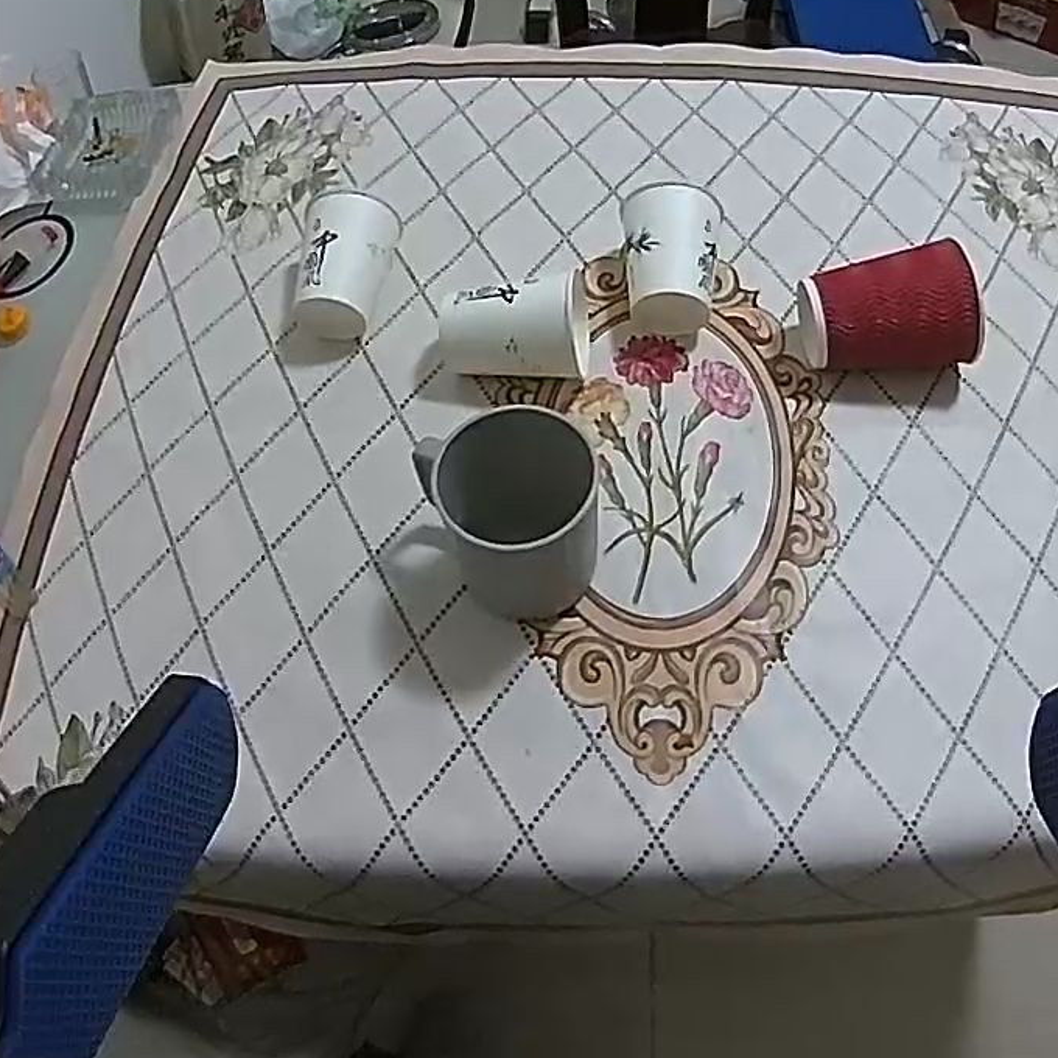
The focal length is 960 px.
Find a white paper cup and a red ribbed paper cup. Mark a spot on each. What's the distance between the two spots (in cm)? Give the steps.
White paper cup: pixel (511, 324), depth ~ 59.6 cm
Red ribbed paper cup: pixel (892, 305), depth ~ 60.1 cm
Difference across the image ~ 24.3 cm
Depth difference = 60.1 - 59.6 = 0.5 cm
Straight-line distance = sqrt(difference across the image**2 + depth difference**2) = sqrt(24.3**2 + 0.5**2) = 24.3 cm
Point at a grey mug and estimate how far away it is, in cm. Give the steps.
Position in the image: (518, 511)
Edges: (487, 411), (562, 612)
Apparent size = sqrt((562 - 487)**2 + (612 - 411)**2) = 215 px
Real size ~ 11.9 cm
Distance = focal length * real size / apparent size = 960 * 11.9 / 215 = 53.1 cm
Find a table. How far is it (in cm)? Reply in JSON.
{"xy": [951, 725], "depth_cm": 50.5}
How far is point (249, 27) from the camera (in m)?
1.227
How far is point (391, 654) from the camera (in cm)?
53.0
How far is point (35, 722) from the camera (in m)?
0.489
